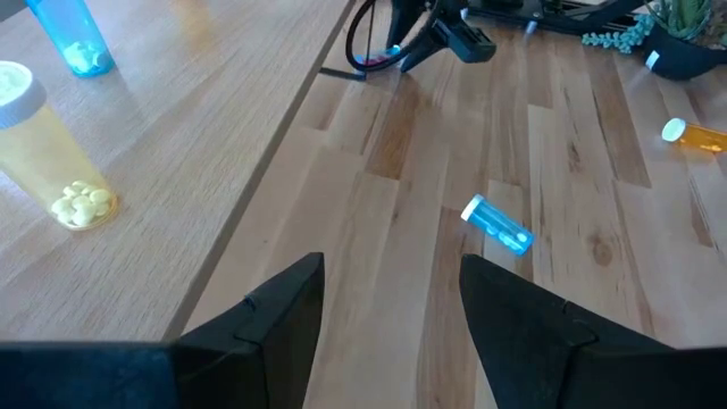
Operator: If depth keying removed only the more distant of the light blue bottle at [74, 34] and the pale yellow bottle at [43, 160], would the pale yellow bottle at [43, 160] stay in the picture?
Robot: yes
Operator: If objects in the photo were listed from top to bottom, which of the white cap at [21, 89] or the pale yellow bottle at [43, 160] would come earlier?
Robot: the white cap
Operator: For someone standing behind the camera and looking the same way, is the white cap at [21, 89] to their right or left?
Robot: left
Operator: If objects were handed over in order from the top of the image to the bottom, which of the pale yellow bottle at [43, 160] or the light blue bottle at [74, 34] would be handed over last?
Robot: the pale yellow bottle
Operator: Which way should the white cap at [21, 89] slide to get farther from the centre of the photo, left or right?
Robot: left
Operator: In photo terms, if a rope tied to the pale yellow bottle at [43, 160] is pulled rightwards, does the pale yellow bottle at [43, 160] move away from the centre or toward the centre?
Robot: toward the centre
